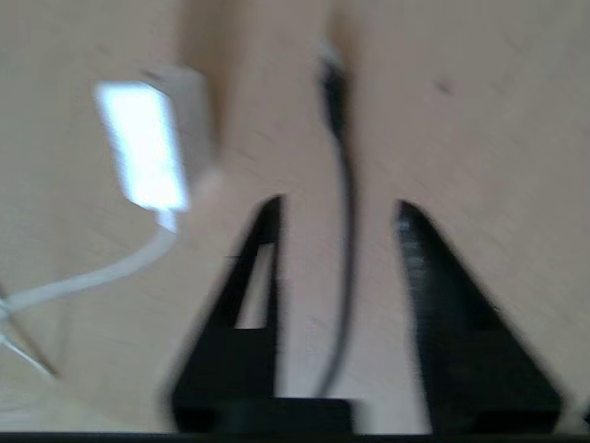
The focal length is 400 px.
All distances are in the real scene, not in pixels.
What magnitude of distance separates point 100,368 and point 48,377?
0.045 metres

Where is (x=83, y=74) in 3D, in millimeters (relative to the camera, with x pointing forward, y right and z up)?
(237, -123, 85)

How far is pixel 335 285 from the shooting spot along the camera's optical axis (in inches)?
9.00

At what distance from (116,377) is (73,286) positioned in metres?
0.069

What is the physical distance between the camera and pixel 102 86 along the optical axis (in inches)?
9.28

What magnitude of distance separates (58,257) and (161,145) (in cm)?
13.7

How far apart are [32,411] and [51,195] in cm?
16.8

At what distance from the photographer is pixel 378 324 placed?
0.229 meters

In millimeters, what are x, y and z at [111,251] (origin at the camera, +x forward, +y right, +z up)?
(256, -115, -19)

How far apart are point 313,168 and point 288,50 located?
6.3 centimetres

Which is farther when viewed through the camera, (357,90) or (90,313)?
(90,313)

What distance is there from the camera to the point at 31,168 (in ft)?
0.841

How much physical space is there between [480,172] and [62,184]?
0.805 ft

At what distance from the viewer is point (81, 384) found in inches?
11.22

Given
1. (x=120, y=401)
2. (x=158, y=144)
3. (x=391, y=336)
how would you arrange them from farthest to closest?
(x=120, y=401) > (x=391, y=336) > (x=158, y=144)

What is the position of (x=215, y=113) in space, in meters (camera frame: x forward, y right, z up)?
(0.225, -0.044, 0.060)

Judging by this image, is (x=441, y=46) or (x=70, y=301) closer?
(x=441, y=46)

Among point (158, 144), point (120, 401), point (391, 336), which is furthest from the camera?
point (120, 401)

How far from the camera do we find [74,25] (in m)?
0.233

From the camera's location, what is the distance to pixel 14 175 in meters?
0.260

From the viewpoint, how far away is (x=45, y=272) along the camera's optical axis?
0.885 feet

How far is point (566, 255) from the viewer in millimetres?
200

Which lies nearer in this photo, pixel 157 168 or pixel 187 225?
pixel 157 168
